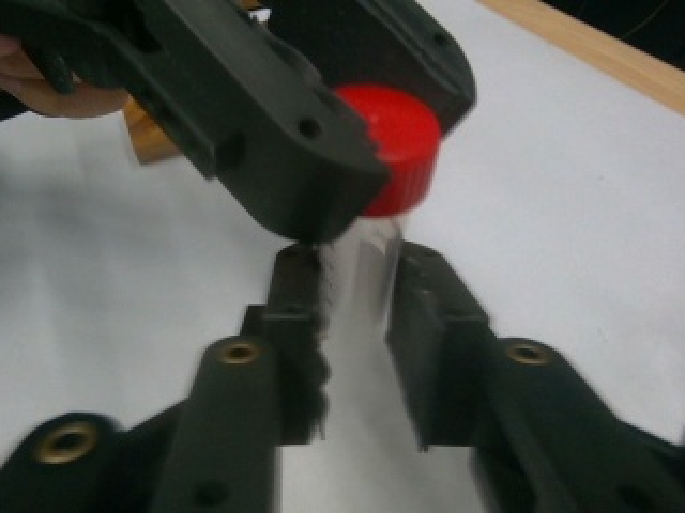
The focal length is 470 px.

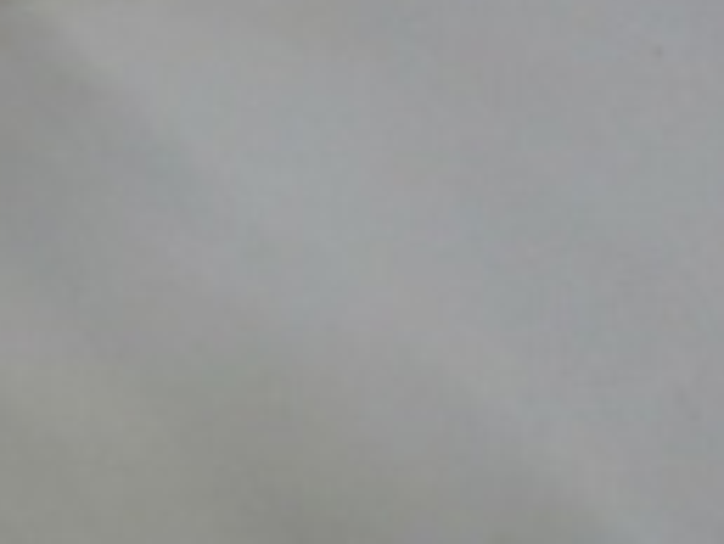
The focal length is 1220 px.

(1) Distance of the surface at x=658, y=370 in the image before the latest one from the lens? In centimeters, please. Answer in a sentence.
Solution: The surface at x=658, y=370 in the image before the latest one sits about 23.4 cm away.
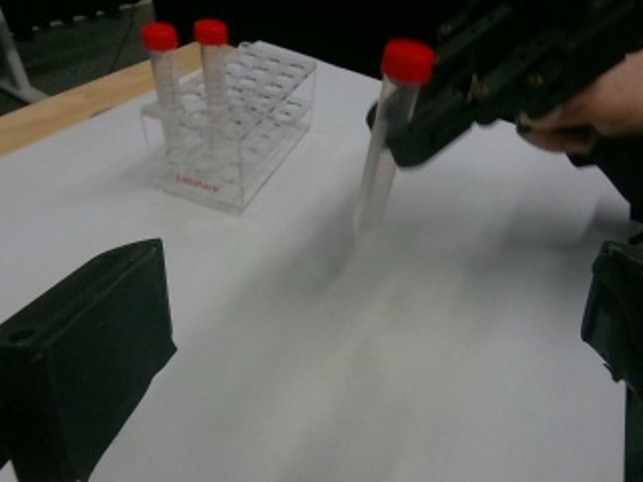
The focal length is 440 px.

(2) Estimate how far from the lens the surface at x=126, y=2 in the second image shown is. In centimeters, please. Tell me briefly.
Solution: About 37.1 cm.
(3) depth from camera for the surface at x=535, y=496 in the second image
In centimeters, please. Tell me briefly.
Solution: Somewhere near 26.5 cm.
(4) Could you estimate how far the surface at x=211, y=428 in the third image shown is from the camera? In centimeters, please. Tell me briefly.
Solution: Around 23.1 cm.
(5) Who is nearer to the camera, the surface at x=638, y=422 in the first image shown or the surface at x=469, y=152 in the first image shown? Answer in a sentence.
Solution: The surface at x=638, y=422 in the first image shown is closer.
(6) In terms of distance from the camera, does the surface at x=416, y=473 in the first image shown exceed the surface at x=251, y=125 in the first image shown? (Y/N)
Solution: Y
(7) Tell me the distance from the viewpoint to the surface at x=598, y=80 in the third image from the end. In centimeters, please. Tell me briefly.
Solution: Depth: 39.8 cm.
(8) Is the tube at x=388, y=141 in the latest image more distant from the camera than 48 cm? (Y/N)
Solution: N
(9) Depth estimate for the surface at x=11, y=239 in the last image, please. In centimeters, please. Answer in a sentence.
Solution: The camera is 31.3 cm from the surface at x=11, y=239 in the last image.
